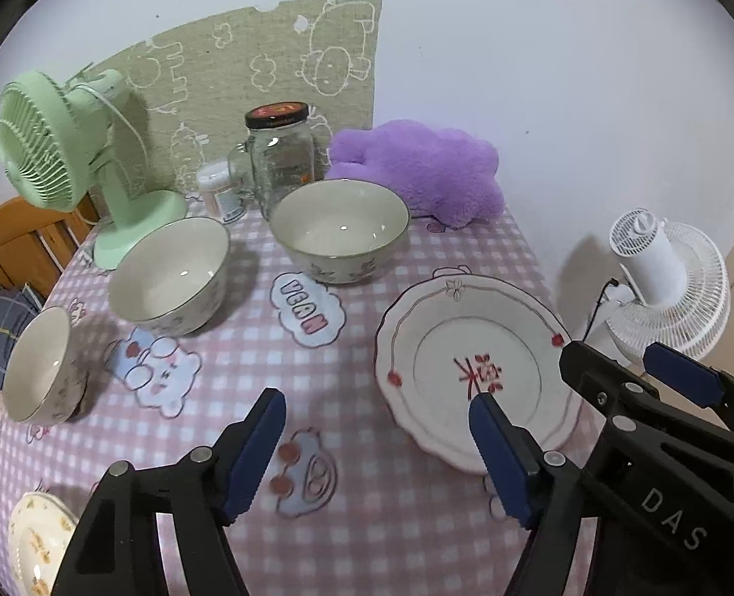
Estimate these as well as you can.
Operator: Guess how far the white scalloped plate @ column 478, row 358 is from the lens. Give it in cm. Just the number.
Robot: 24.6
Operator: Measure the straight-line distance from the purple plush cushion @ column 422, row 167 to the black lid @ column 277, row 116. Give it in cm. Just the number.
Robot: 16.9
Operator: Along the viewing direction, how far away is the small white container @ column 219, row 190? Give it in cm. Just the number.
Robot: 33.0
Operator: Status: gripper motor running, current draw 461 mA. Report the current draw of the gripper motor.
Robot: The gripper motor is drawing 461 mA.
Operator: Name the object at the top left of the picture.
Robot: A green electric fan.
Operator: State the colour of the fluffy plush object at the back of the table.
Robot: The fluffy plush object is purple.
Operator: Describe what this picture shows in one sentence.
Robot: A black gripper reaches over a table with a checked cloth that holds bowls, plates, a glass jar and a fluffy plush object, with a fan on either side.
